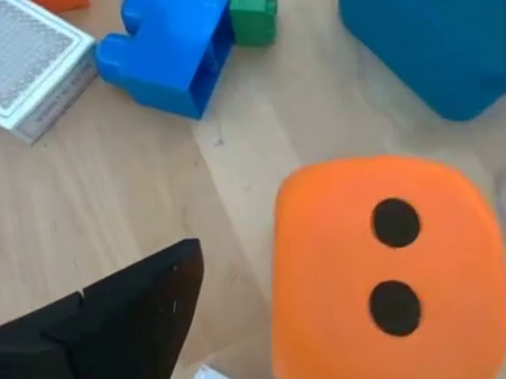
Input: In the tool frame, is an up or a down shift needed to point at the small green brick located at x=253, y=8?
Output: Up
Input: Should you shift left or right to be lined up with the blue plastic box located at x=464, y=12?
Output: Right
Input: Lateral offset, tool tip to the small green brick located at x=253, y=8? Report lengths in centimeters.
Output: Left: 4.4 cm
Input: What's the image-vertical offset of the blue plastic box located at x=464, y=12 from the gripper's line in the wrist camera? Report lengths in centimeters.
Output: Up: 6.2 cm
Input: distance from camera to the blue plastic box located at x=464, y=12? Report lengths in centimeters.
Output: 27.2 cm
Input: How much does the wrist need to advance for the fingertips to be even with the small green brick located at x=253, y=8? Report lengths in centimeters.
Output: 14.8 cm
